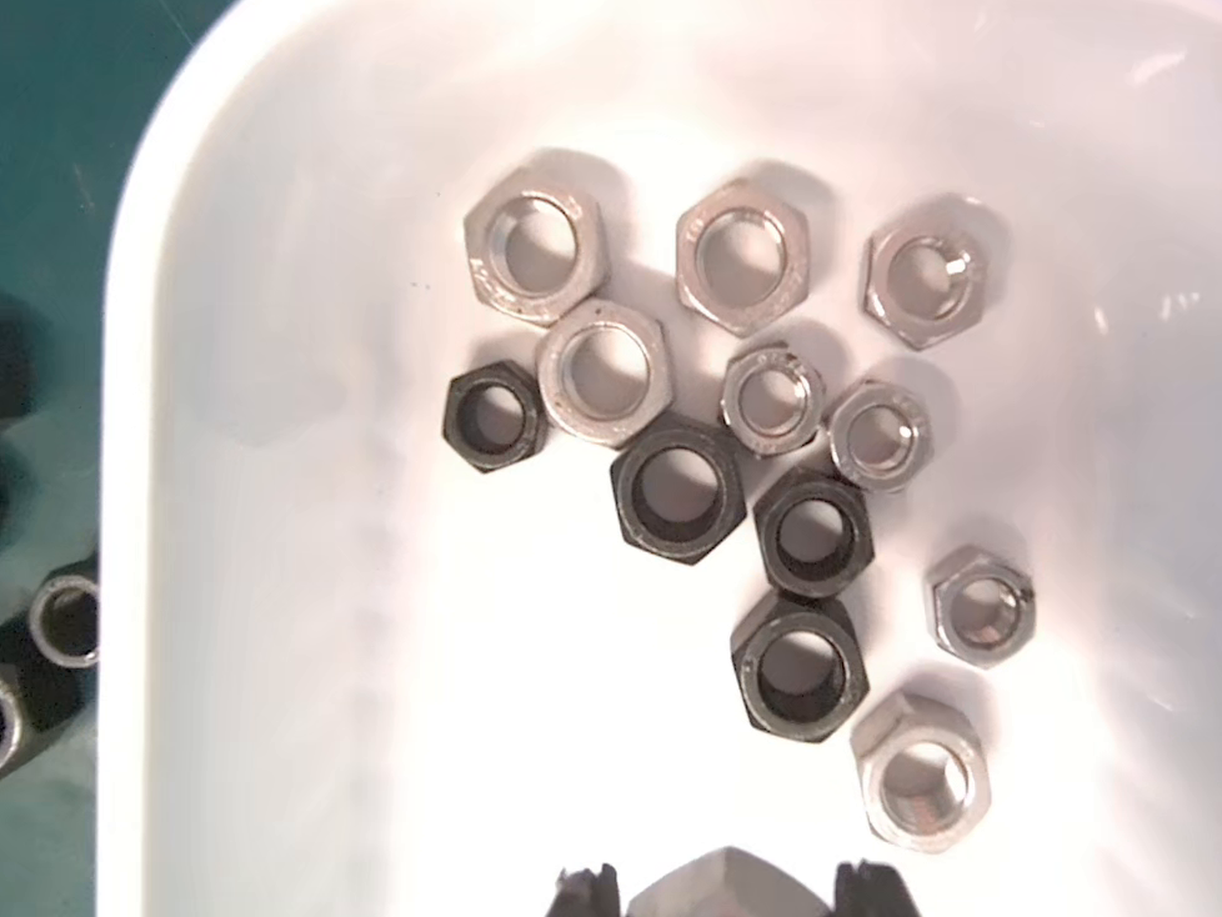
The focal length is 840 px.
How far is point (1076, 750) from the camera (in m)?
0.168
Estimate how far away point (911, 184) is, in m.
0.155
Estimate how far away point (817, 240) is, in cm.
15.7
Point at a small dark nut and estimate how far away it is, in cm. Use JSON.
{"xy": [490, 432], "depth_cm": 15.7}
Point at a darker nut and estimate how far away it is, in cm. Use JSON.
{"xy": [682, 536], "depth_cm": 15.6}
